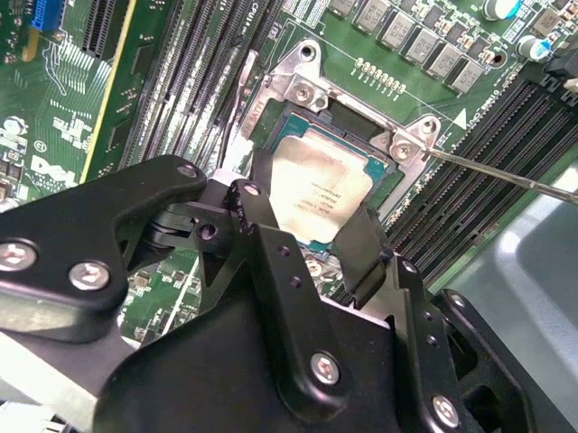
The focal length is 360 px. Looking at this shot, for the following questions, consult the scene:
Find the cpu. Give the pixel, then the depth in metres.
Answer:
[321, 189], 0.152 metres

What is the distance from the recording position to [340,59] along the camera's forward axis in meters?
0.133

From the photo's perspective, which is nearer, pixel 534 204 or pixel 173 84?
pixel 173 84

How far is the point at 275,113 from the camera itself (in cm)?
14.3

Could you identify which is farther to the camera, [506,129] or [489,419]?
[506,129]

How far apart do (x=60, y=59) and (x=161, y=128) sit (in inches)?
1.75

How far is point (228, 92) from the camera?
0.139 metres

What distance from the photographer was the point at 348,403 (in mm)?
66

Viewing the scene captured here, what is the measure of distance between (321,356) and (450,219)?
0.126 m

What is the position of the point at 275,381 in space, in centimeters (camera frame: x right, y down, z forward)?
(-0.2, 2.9, 6.3)

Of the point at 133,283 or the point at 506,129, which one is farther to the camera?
the point at 133,283

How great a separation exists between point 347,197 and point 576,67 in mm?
88

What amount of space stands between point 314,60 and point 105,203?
9.2 cm

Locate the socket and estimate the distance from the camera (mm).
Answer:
(302, 86), 135 mm

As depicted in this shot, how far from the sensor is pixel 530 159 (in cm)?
14.8

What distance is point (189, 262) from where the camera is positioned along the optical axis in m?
0.186

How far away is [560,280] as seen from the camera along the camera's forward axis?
0.458 ft

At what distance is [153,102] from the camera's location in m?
0.141

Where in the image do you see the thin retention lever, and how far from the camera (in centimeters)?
[506,176], 10.7 centimeters

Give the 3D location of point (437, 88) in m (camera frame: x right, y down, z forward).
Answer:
(0.058, -0.049, 0.137)
